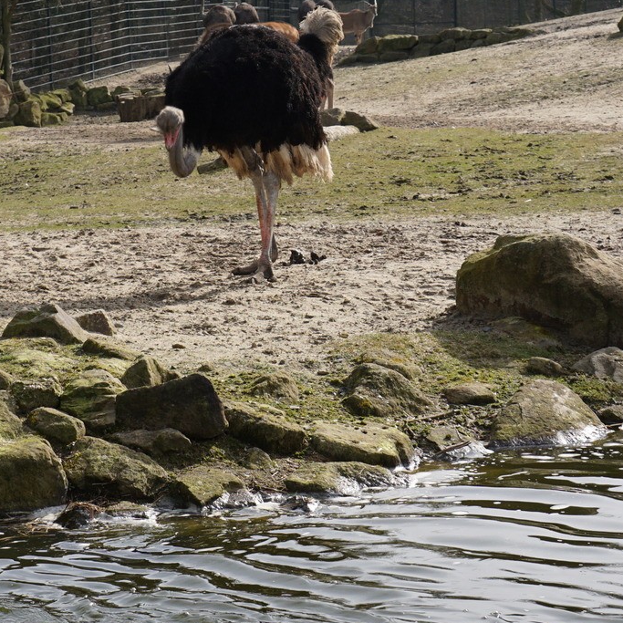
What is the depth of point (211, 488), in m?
6.508
